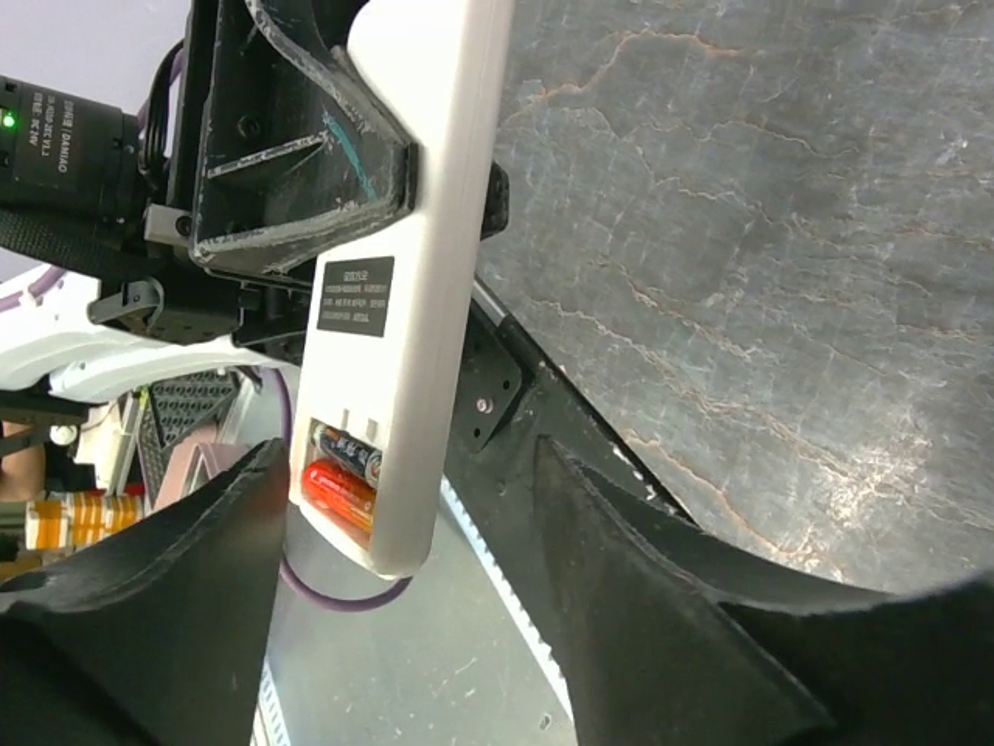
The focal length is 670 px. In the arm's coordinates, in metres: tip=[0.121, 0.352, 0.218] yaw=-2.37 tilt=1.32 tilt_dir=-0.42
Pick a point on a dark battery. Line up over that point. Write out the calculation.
Dark battery: at (348, 449)
Spot straight below the gripper: (409, 452)
Offset right in the picture ≈ -0.013 m
Offset up in the picture ≈ 0.001 m
Picture right, in the arm's axes = (cos(yaw), sin(yaw)) = (cos(-2.37), sin(-2.37)) = (-0.717, -0.697)
Picture up, in the arm's axes = (-sin(yaw), cos(yaw)) = (0.697, -0.717)
Move = offset right × picture right + offset up × picture up = -0.013 × (-0.717, -0.697) + 0.001 × (0.697, -0.717) = (0.010, 0.008) m
Goal = tip + move = (0.121, 0.352) + (0.010, 0.008) = (0.131, 0.360) m
Length of the move = √(0.010² + 0.008²) = 0.013 m
Lined up before the move (within 0.02 m)? 0.013 < 0.02, so yes
